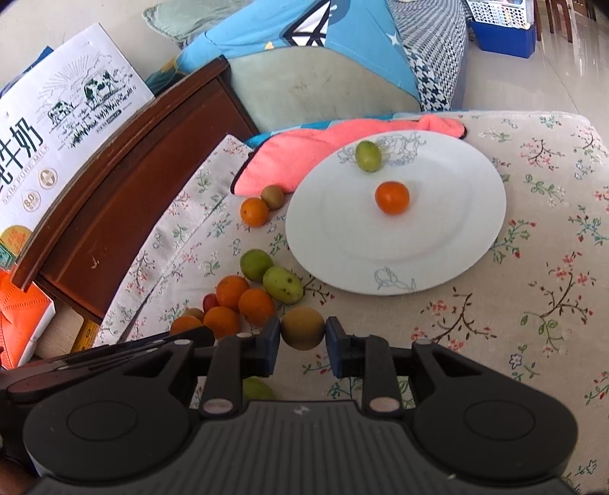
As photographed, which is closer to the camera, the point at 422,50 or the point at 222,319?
the point at 222,319

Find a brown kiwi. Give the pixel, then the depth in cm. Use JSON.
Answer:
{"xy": [302, 327], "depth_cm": 13.6}

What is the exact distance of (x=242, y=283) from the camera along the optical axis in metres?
0.250

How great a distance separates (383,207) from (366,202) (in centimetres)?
3.5

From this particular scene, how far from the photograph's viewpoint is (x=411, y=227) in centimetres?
22.2

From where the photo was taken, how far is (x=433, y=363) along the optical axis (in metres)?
0.072

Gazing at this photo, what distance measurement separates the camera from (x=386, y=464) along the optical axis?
0.127ft

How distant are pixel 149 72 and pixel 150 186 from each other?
53.8 cm

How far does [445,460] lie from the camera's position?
0.037 metres

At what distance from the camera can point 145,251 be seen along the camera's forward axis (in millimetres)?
359

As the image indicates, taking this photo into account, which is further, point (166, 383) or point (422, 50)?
point (422, 50)

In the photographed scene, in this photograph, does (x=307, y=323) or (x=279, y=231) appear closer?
(x=307, y=323)

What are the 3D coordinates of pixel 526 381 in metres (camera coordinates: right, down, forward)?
(0.139, 0.077, 0.118)

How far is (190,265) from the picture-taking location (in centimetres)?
34.0

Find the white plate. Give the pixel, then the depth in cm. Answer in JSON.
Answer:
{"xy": [449, 243], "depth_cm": 19.1}

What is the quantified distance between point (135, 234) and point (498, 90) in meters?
1.335

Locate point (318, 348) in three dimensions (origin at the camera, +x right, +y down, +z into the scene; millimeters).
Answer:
(13, 68, 199)

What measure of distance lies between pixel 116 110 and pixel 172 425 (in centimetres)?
47.9

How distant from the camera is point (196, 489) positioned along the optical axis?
32mm
